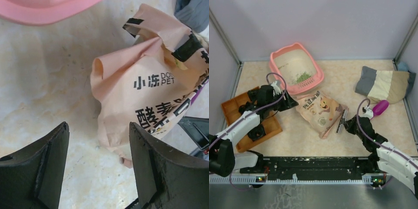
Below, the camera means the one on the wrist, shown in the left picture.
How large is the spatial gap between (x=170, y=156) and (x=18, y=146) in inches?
7.97

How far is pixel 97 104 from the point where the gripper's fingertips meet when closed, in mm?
149

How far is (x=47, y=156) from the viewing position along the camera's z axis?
0.287 ft

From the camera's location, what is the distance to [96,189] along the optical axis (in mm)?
311

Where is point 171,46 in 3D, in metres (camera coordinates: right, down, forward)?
(0.077, -0.066, 0.197)

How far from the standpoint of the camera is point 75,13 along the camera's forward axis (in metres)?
0.167

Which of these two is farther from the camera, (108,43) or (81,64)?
(108,43)

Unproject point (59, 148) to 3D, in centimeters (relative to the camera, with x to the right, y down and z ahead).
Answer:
(-3.0, 2.9, 11.1)

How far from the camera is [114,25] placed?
308mm

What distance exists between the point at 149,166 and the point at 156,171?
0.011 m

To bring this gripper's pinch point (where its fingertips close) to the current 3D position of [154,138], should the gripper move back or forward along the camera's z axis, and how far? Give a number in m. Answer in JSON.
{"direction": "back", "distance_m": 0.042}

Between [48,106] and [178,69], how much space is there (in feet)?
0.588

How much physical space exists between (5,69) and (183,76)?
0.706 ft

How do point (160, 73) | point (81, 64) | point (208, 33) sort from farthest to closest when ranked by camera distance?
1. point (208, 33)
2. point (81, 64)
3. point (160, 73)

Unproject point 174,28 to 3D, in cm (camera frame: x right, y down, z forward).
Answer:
(7.9, -8.5, 19.2)

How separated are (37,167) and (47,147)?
0.016 m

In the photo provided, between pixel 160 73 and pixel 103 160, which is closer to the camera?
pixel 160 73

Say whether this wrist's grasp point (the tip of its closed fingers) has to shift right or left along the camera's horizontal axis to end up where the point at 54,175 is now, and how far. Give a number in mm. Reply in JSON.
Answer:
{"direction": "left", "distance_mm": 26}

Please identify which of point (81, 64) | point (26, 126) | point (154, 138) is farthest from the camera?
point (81, 64)

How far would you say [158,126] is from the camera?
6.94 inches

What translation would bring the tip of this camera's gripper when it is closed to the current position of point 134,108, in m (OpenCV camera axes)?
(0.035, -0.016, 0.029)

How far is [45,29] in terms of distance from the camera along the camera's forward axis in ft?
0.752

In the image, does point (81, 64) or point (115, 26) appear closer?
point (81, 64)

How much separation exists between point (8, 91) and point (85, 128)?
0.130 meters

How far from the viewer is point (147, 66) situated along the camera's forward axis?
17.8 centimetres

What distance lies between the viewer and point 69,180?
0.272 metres

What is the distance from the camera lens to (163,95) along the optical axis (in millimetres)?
191
